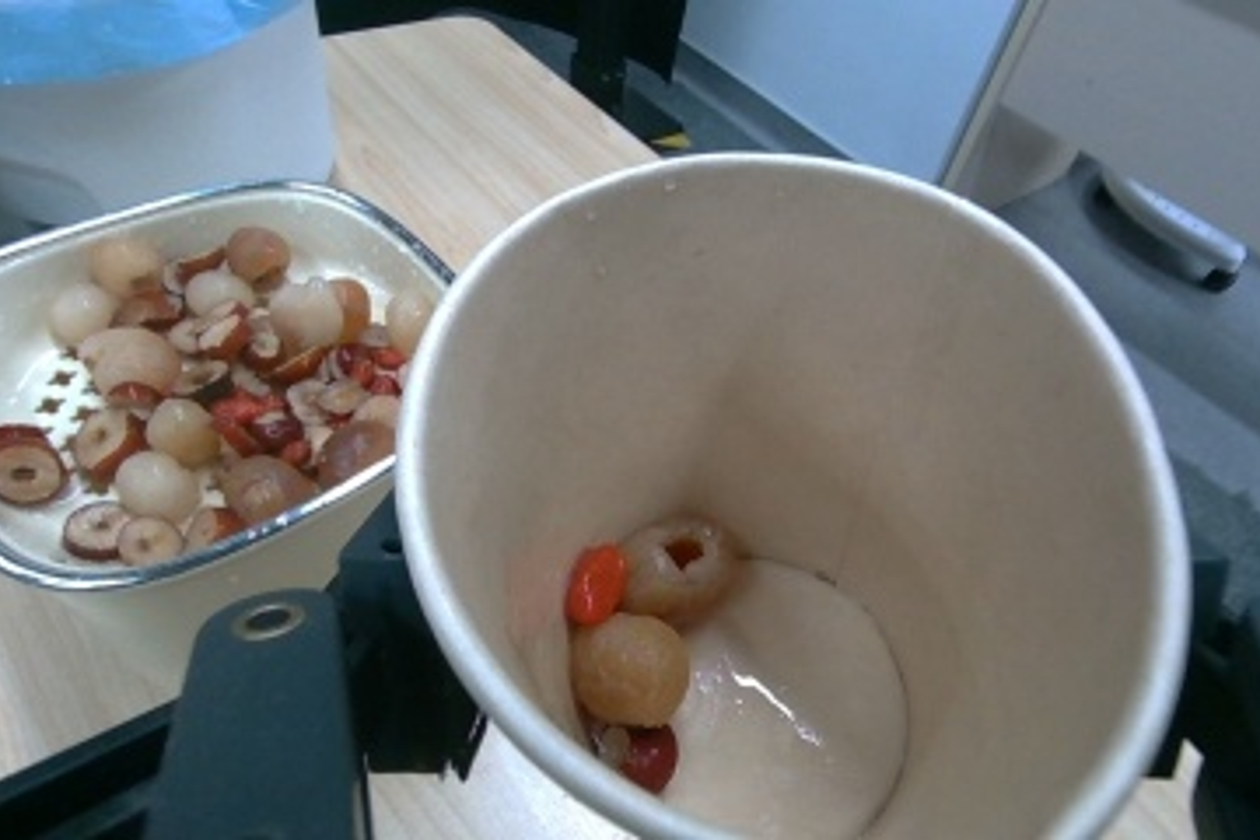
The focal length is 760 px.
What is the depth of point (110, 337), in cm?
22.6
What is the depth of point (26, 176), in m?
0.35
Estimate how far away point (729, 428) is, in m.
0.14
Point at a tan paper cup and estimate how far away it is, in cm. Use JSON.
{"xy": [761, 341], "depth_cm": 12.1}
